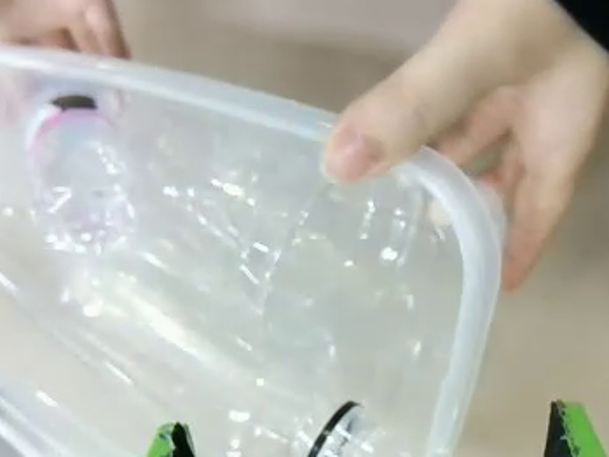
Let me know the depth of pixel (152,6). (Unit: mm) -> About 476 mm.
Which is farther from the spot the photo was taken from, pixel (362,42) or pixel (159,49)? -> Pixel (159,49).
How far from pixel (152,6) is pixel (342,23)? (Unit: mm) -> About 174 mm.
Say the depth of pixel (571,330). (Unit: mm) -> About 345 mm.
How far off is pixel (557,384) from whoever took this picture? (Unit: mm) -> About 355 mm.
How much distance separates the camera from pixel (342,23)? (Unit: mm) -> About 392 mm.
